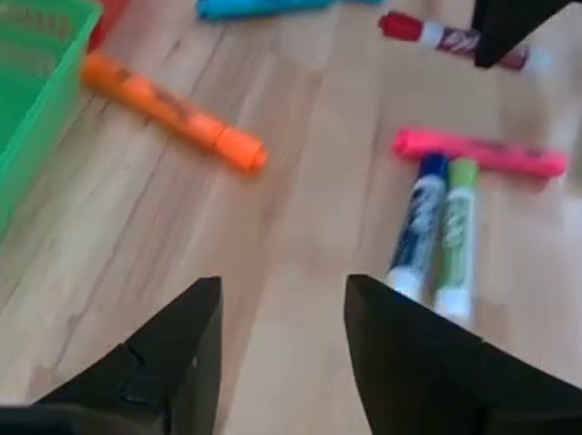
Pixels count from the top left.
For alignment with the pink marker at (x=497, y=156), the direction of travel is right.
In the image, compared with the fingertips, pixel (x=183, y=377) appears lower.
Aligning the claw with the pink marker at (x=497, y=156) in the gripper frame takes 6.2 inches to the right and 1.2 inches down.
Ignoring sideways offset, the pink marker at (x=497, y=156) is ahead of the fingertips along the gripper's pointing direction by 9.5 inches.
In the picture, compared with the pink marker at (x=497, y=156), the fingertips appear lower.
